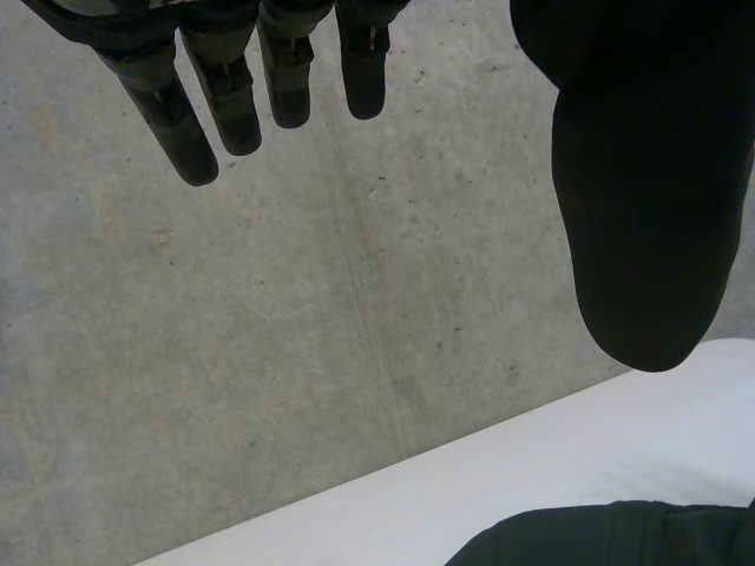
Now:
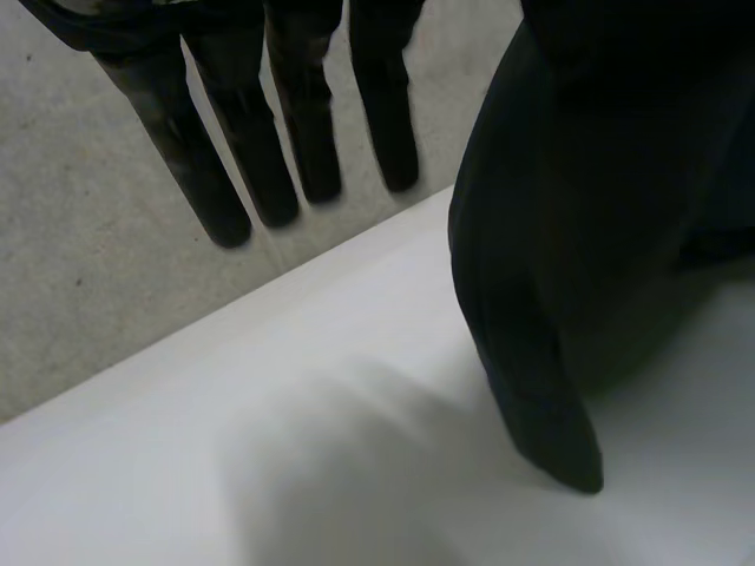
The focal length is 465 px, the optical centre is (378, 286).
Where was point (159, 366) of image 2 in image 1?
[298, 534]
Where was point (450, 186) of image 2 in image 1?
[561, 399]
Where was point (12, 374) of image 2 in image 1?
[190, 509]
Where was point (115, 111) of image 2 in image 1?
[306, 320]
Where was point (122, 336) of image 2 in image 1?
[271, 492]
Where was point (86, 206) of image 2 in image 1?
[271, 388]
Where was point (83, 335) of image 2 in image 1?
[244, 486]
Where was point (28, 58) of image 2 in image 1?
[262, 283]
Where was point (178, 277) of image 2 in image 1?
[322, 451]
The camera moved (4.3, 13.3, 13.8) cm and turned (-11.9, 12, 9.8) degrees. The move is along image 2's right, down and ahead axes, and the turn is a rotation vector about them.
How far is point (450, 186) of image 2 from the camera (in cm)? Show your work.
In image 1: (561, 399)
Lens distortion: small
Corrected for the turn = (561, 399) rotated by (11.9, -12, -9.8) degrees = (460, 275)
Shift in y = 275 - 186 = 89 px
Pixels from centre = 275 - 286 = -11 px
Depth = (focal length * move down - pixels from centre * move ahead) / shift = (465 * 13.3 - (-11) * 13.8) / 89 = (6184.5 - (-151.8)) / 89 = 6336.3 / 89 = 71.2 cm
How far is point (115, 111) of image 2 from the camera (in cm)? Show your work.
In image 1: (306, 320)
Lens distortion: small
Corrected for the turn = (306, 320) rotated by (11.9, -12, -9.8) degrees = (200, 244)
Shift in y = 244 - 111 = 133 px
Pixels from centre = 244 - 286 = -42 px
Depth = (focal length * move down - pixels from centre * move ahead) / shift = (465 * 13.3 - (-42) * 13.8) / 133 = (6184.5 - (-579.6)) / 133 = 6764.1 / 133 = 50.9 cm
